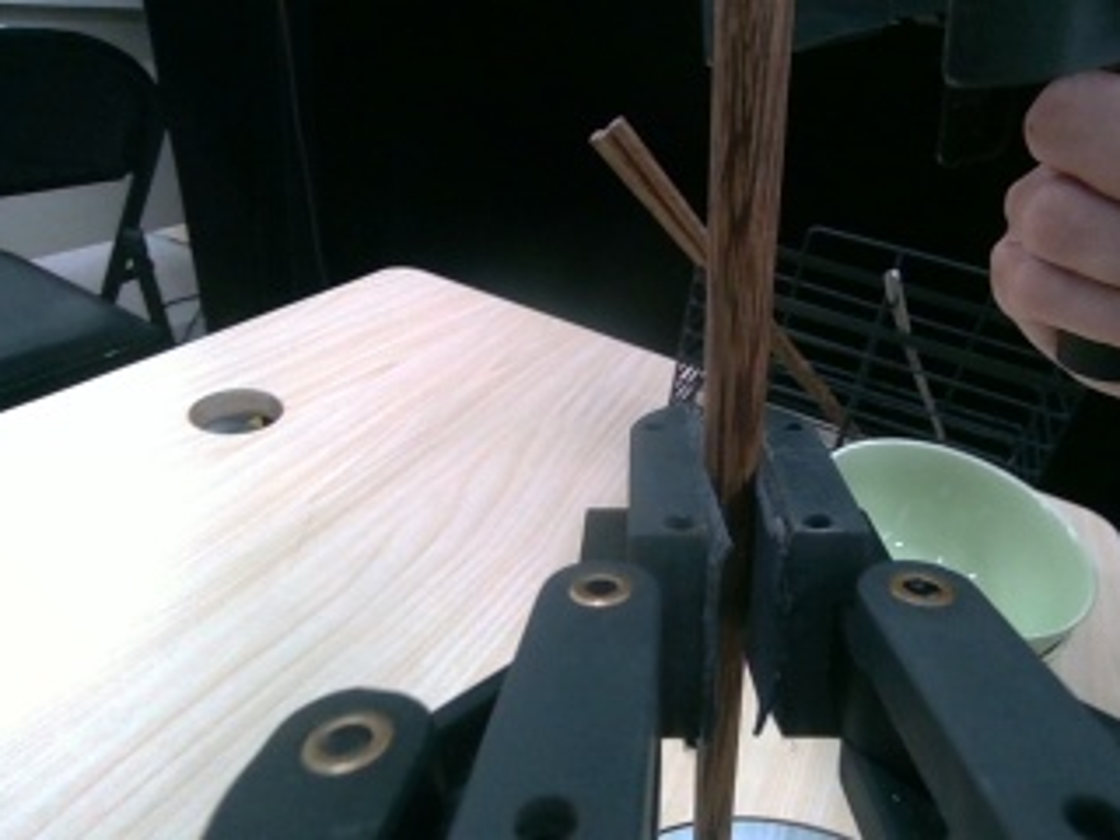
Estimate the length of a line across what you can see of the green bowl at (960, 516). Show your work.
Actual size ≈ 12.0 cm
Edges: (844, 445), (1089, 606)
Apparent size = √((1089 - 844)² + (606 - 445)²) = 293 px
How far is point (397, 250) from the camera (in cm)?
146.2
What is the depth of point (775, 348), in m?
0.44
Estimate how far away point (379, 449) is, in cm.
43.7
